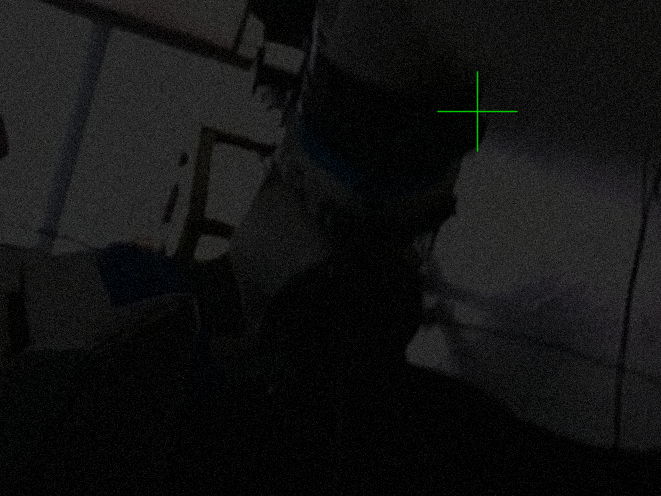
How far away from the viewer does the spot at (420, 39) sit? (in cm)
26.7 cm
